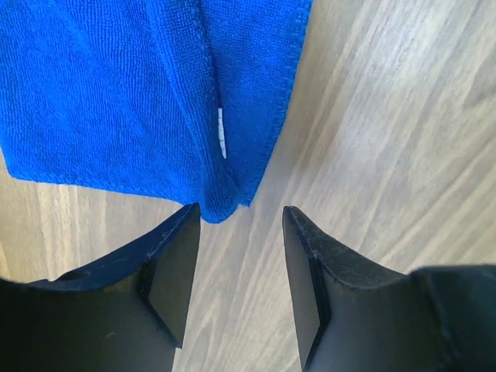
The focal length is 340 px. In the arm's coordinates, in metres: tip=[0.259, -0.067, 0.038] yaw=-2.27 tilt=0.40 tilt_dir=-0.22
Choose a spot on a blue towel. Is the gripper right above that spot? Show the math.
Blue towel: at (113, 64)
Spot straight below the gripper: (248, 189)
Gap right in the image ≈ -0.056 m
Gap up in the image ≈ 0.060 m
Image right, in the arm's axes = (cos(yaw), sin(yaw)) = (cos(-2.27), sin(-2.27)) = (-0.644, -0.765)
Image up, in the arm's axes = (-sin(yaw), cos(yaw)) = (0.765, -0.644)
Move = gap right × image right + gap up × image up = -0.056 × (-0.644, -0.765) + 0.060 × (0.765, -0.644) = (0.082, 0.004) m
Target = tip + move = (0.259, -0.067) + (0.082, 0.004) = (0.341, -0.063) m
Length of the move = √(0.082² + 0.004²) = 0.082 m
Lined up (within 0.02 m)? 0.082 ≥ 0.02, so no
